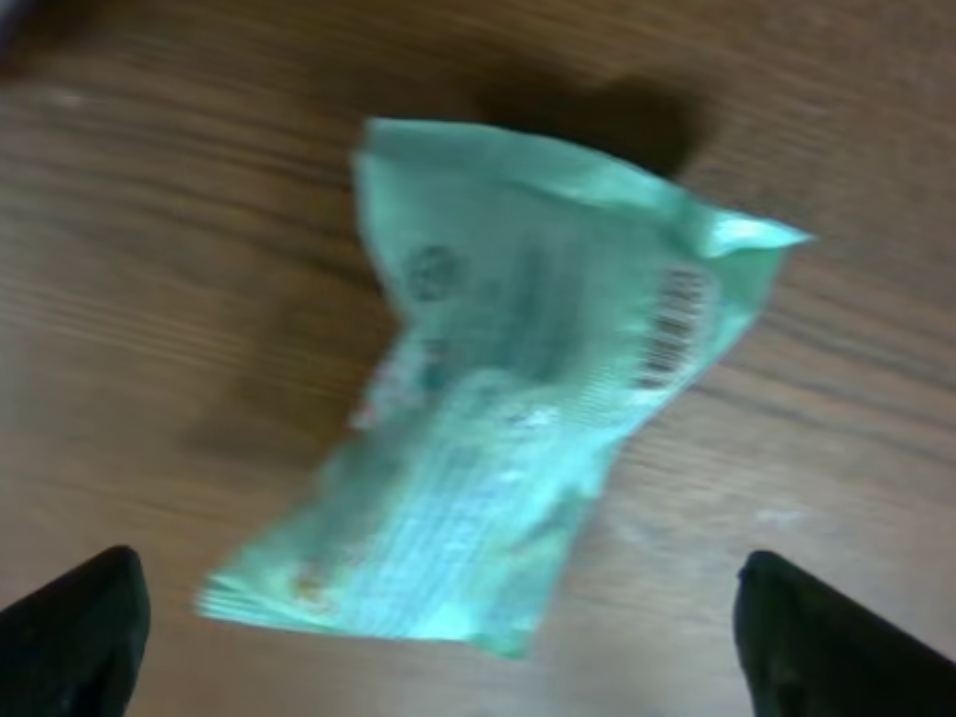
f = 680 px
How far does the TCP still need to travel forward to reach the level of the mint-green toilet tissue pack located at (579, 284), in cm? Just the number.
3.6
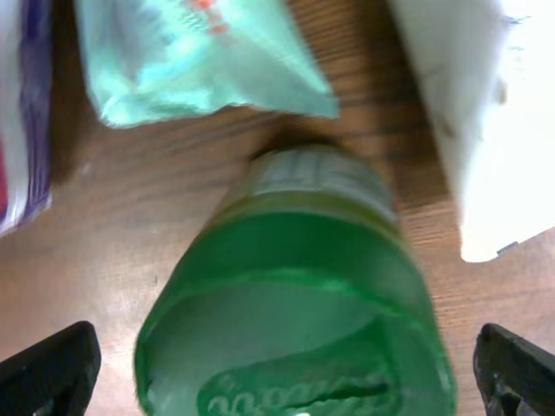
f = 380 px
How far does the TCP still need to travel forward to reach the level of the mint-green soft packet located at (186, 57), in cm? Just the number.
2.7
